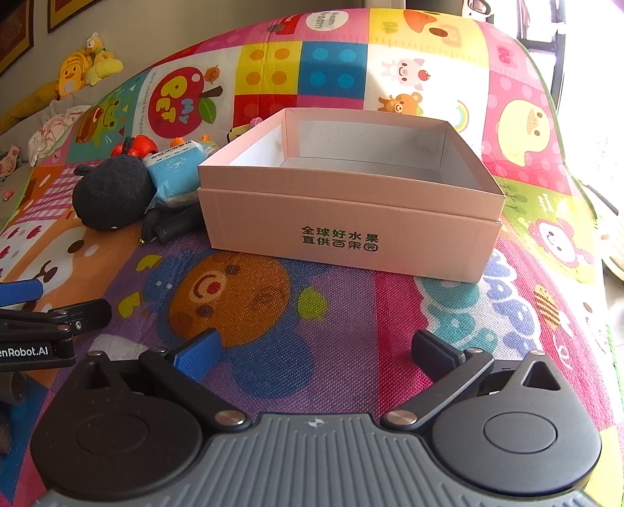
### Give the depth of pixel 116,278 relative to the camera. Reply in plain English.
In this image, the depth of pixel 116,278 is roughly 0.189 m.

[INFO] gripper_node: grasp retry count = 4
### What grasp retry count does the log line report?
4 retries

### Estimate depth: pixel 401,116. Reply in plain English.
The depth of pixel 401,116 is 0.288 m.

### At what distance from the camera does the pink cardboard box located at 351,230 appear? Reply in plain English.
From where the picture was taken, the pink cardboard box located at 351,230 is about 0.174 m away.

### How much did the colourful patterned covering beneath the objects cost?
The photo does not show what the covering cost, so its price cannot be determined.

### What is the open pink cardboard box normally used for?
Packing or storing items

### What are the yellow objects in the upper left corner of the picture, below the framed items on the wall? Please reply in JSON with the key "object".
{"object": "plush toys"}

